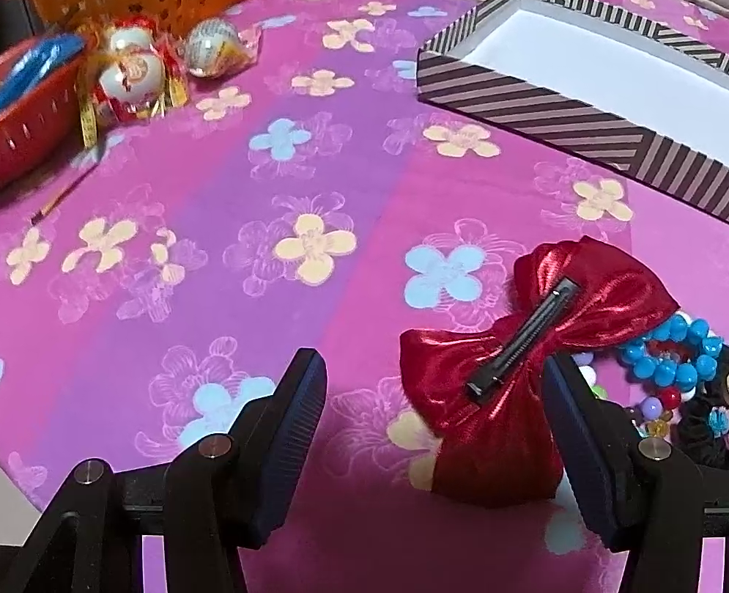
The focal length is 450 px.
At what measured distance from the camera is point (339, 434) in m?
0.163

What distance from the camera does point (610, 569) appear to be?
123 mm

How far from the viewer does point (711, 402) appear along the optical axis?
13.5 centimetres

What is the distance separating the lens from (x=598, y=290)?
14.6 cm

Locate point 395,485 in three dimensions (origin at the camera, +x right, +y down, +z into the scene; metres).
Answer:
(0.009, 0.067, 0.150)

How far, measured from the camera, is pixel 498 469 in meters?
0.135

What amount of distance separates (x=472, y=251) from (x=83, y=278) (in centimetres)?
20.3

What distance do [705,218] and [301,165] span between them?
24.3cm

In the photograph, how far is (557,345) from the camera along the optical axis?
146 mm

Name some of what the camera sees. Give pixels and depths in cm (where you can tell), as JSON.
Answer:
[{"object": "red bowl", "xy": [6, 141]}, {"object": "striped shallow box", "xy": [541, 122], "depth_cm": 23.9}, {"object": "red satin bow clip", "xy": [511, 361], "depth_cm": 14.4}]

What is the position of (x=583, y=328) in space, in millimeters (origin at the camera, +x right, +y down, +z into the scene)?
(76, 13, 145)

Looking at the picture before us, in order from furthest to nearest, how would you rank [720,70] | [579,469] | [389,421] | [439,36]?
[720,70] > [439,36] > [389,421] > [579,469]

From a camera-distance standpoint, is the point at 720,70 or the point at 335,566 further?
the point at 720,70

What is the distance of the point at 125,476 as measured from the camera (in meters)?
0.077

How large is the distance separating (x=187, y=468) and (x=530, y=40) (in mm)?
401

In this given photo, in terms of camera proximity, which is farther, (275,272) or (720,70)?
(720,70)

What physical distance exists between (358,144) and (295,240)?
0.259ft

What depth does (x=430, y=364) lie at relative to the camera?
16.0 centimetres
